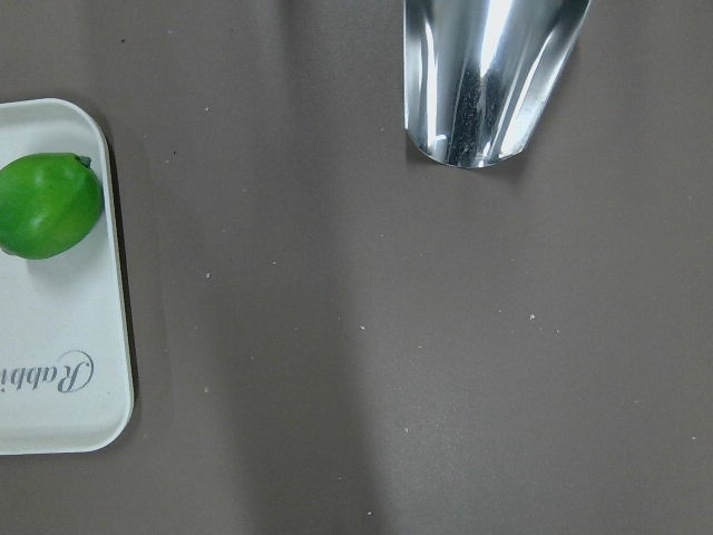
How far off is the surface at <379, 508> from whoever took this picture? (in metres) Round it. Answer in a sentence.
The surface at <379, 508> is at a depth of 0.33 m.
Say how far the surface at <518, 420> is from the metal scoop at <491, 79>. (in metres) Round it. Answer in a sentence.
The vector from the surface at <518, 420> to the metal scoop at <491, 79> has a length of 0.20 m.
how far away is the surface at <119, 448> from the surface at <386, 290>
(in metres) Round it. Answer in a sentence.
The distance from the surface at <386, 290> to the surface at <119, 448> is 0.21 m.
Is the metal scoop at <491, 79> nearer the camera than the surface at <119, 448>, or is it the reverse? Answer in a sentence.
Of the metal scoop at <491, 79> and the surface at <119, 448>, the lower depth value goes to the metal scoop at <491, 79>.
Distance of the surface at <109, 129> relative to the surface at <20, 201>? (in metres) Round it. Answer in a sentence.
Going straight from the surface at <20, 201> to the surface at <109, 129> covers 0.07 m.
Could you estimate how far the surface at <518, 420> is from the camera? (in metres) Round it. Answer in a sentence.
Along the camera's viewing axis, the surface at <518, 420> is 0.32 m out.
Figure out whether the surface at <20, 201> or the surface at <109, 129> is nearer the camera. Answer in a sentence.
Between the surface at <109, 129> and the surface at <20, 201>, the one that comes first in depth is the surface at <20, 201>.
